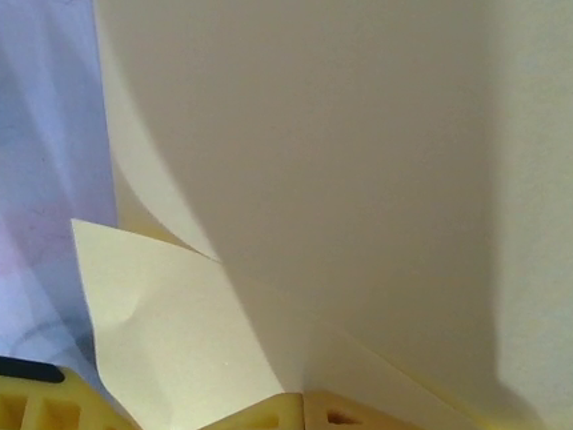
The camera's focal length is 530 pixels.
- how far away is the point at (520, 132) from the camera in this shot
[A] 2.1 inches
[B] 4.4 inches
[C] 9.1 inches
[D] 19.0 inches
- A
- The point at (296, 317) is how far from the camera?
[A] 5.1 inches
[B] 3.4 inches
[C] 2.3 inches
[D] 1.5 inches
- B
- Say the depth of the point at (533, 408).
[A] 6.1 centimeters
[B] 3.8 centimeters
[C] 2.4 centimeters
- A
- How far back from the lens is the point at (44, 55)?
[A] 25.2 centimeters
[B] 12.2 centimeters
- B
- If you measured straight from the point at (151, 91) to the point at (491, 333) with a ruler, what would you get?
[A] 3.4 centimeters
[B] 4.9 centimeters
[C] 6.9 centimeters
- C
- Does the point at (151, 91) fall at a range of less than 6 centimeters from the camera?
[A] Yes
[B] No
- B
